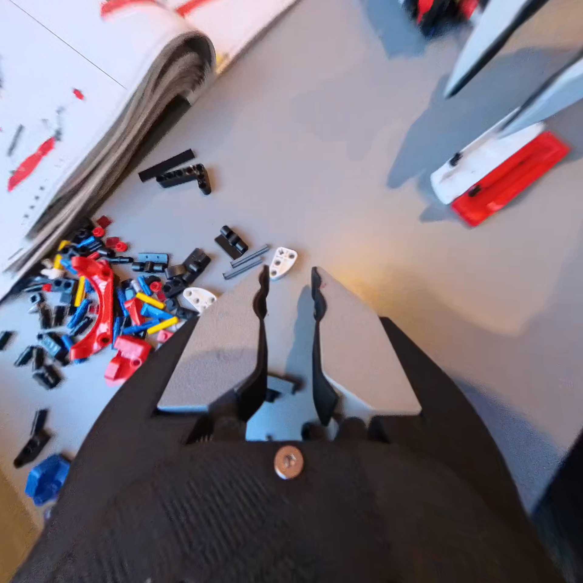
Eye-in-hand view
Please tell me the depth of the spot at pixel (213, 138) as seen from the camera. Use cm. 20.4 cm
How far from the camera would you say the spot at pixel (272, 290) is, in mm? 182 mm
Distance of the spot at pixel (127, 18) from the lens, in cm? 16.9 cm
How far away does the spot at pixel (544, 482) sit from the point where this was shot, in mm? 152 mm
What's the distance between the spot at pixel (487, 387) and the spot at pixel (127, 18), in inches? 13.8 in
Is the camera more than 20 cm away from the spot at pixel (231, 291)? nope
